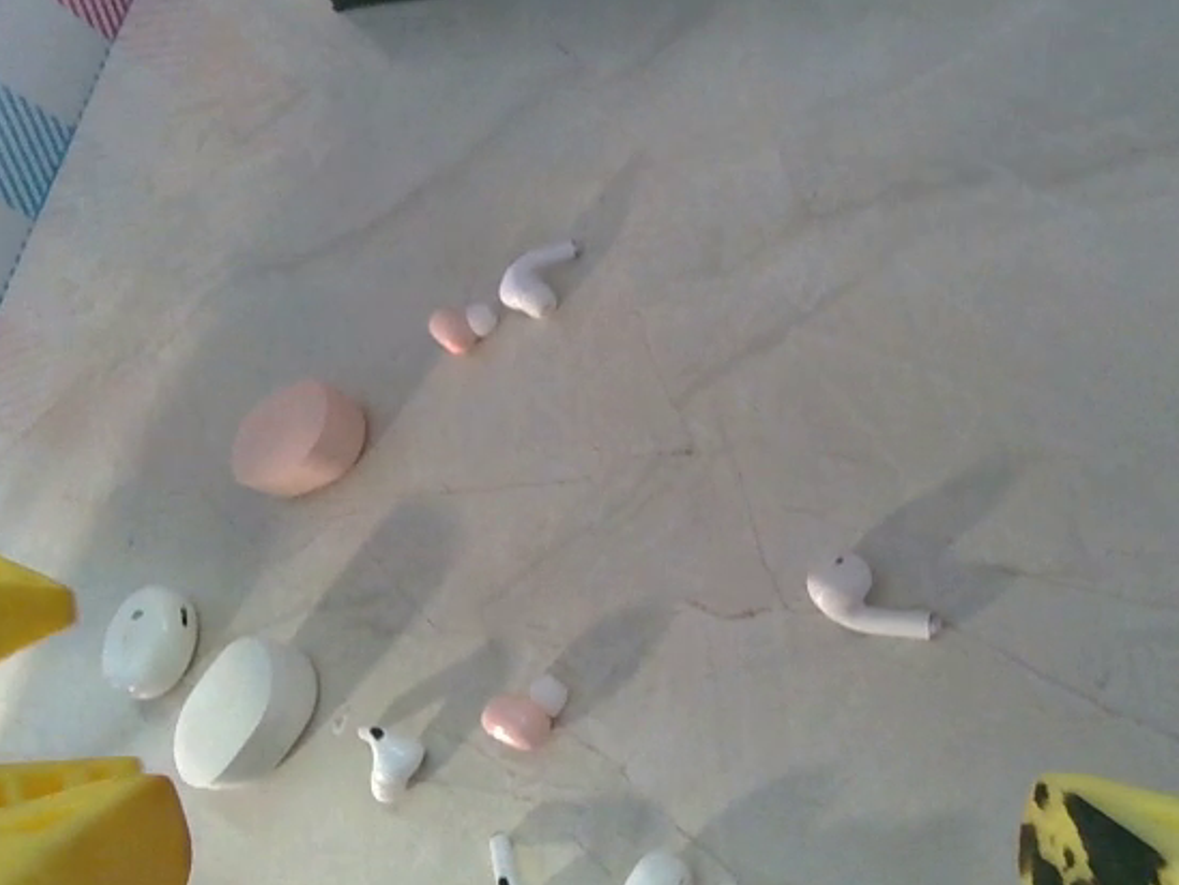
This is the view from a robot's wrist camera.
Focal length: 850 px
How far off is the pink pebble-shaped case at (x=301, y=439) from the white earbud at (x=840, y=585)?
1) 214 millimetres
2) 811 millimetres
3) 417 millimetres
1)
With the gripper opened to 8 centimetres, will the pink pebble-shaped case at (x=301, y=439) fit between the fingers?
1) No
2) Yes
2)
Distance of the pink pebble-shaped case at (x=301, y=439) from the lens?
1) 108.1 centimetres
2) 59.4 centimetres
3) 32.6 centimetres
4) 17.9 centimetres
3)
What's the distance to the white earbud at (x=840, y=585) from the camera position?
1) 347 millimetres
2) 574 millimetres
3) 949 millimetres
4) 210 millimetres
4)
